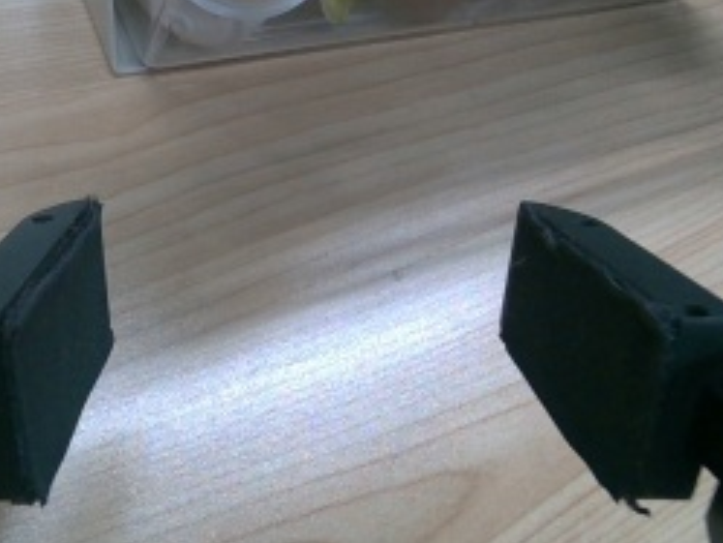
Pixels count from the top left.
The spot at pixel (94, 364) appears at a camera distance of 0.096 meters.
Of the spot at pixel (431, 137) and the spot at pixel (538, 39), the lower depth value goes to the spot at pixel (431, 137).
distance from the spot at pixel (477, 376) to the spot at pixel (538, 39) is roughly 0.151 meters
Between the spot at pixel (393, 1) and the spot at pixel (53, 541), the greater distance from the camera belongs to the spot at pixel (393, 1).
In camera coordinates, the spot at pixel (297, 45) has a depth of 0.210 meters.
